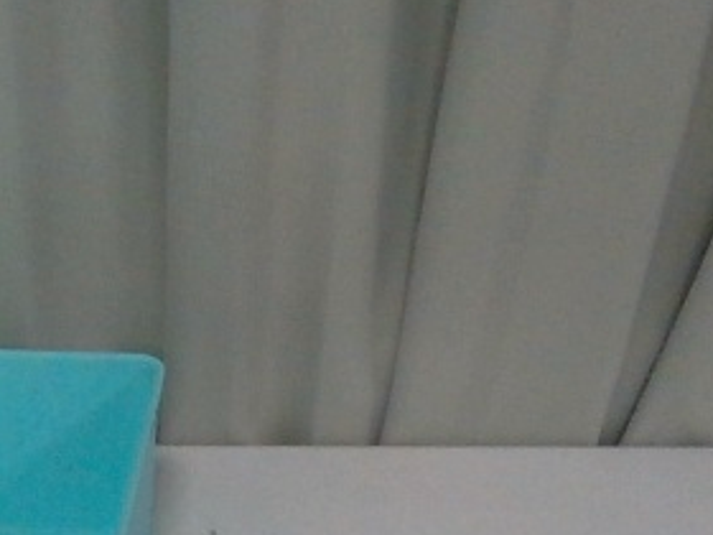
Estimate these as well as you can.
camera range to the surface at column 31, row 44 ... 45.4cm
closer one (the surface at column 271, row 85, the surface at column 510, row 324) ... The surface at column 271, row 85
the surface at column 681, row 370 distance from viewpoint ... 60.1cm
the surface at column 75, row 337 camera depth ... 53.2cm
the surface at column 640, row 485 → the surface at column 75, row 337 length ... 32.5cm
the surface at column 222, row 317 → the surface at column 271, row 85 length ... 12.7cm
